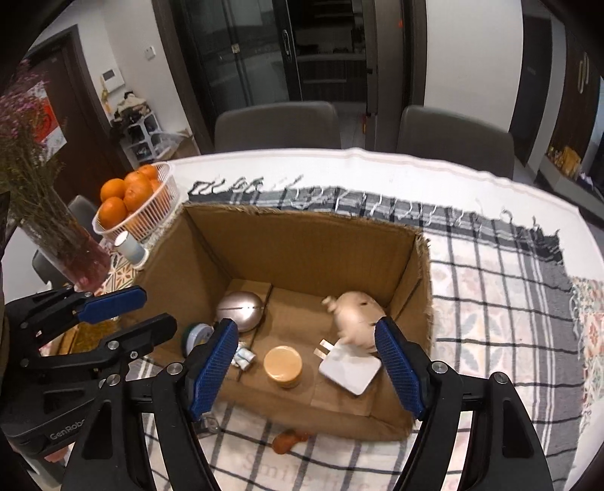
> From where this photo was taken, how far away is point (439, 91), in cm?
84.9 cm.
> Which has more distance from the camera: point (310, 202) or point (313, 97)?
Point (313, 97).
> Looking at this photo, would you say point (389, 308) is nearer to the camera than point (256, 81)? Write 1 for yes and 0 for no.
1
